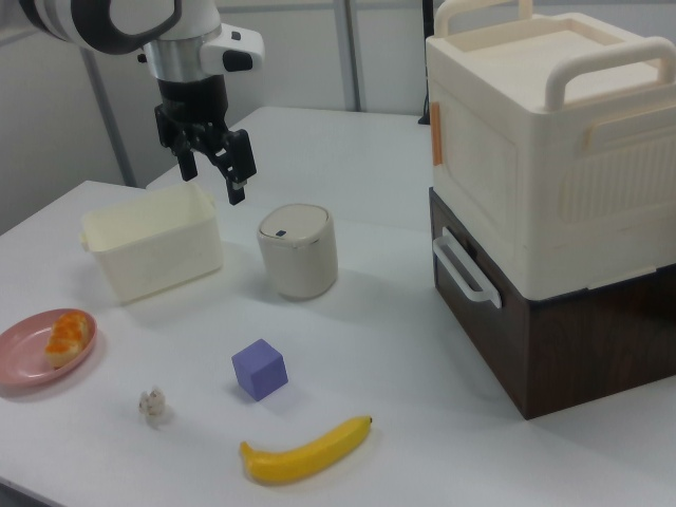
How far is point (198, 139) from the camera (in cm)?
76.9
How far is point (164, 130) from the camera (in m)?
0.82
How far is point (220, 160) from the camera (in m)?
0.78
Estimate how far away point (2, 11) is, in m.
0.63
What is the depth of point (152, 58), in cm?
69.6
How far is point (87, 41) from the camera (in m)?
0.60
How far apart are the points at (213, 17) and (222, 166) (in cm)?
17.3
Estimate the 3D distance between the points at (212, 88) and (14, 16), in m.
0.21
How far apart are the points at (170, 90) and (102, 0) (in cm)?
15.4
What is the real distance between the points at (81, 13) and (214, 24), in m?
0.15
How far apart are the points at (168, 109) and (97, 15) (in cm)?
17.2
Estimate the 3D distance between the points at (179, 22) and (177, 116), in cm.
11.4
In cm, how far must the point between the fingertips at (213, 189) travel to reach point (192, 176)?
4.4
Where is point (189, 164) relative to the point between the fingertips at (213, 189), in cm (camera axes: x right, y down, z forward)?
-3.4, -3.5, 0.9
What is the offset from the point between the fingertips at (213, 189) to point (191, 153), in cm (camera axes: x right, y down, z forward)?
-3.0, -4.8, 0.5
